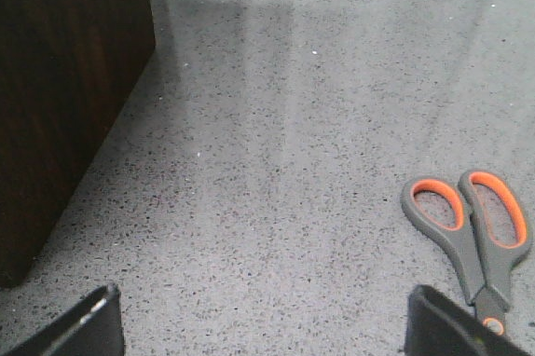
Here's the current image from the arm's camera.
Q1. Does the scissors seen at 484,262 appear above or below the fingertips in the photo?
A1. Above.

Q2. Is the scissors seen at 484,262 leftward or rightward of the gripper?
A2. Right.

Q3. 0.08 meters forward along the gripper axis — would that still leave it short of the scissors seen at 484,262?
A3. yes

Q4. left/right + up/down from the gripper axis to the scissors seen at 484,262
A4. 0.129 meters to the right, 0.064 meters down.

